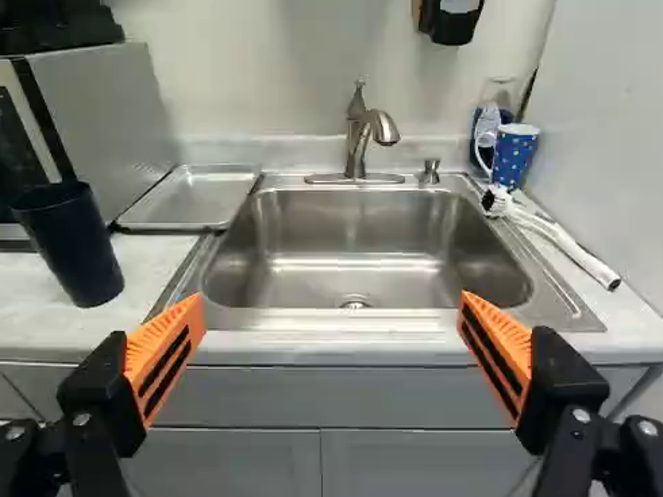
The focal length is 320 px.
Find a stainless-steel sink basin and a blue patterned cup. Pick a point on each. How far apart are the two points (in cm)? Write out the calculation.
Stainless-steel sink basin: at (317, 254), depth ≈ 86.7 cm
Blue patterned cup: at (515, 139), depth ≈ 71.3 cm
Offset in the image plane ≈ 52.0 cm
Depth offset = 86.7 − 71.3 = 15.4 cm
Distance = √(offset in the image plane² + depth offset²) = √(52.0² + 15.4²) = 54.2 cm
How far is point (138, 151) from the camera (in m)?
0.688
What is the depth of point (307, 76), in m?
0.813
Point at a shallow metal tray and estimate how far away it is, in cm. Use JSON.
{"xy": [200, 197], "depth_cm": 76.0}
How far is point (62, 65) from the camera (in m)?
0.485
